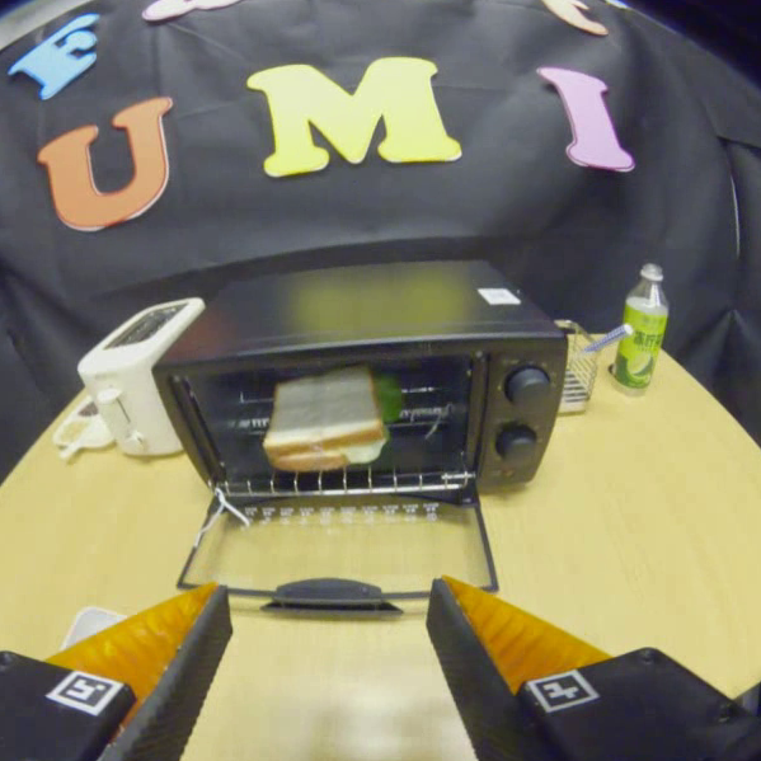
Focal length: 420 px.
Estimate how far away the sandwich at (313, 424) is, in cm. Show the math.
Physical span ≈ 9.6 cm
Opposite edges: (265, 435), (381, 410)
Span in pixels = √((381 − 265)² + (435 − 410)²) = 119 px
Depth = focal length × physical span / span in pixels = 420 × 9.6 / 119 = 33.9 cm
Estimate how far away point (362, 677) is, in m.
0.25
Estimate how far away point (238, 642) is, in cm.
28.2
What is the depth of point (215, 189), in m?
0.57
